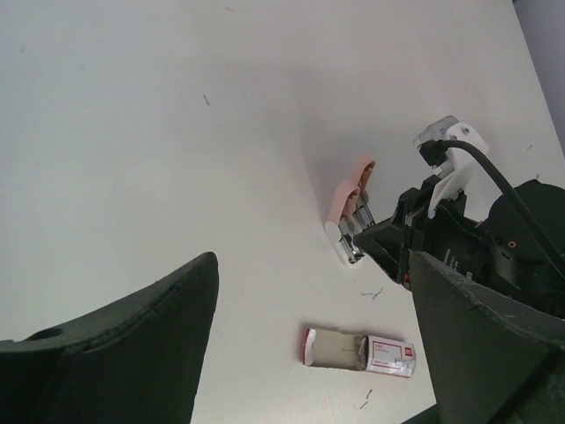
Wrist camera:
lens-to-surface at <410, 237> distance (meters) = 0.33
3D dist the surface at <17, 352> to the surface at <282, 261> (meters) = 0.37
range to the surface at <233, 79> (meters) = 0.45
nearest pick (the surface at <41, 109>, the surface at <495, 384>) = surface at <495, 384>
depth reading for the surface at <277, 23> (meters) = 0.50
